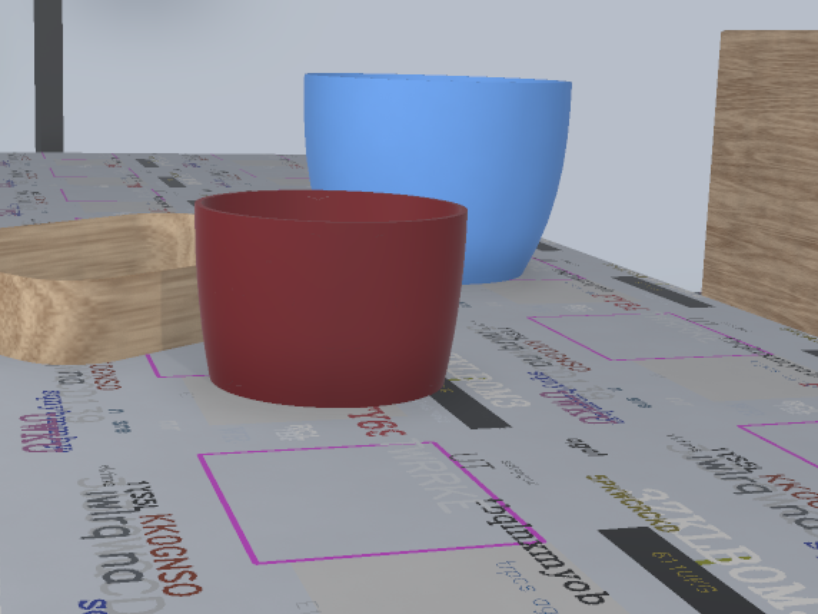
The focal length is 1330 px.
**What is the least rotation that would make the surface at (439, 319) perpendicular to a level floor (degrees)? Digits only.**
6

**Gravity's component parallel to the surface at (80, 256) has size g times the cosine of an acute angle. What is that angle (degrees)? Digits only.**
0

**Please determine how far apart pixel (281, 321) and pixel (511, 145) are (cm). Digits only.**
40

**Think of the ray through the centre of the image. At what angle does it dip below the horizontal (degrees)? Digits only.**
11

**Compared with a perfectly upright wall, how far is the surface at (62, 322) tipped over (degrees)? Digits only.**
0

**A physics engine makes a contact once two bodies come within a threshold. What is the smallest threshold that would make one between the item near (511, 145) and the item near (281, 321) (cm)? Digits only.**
21

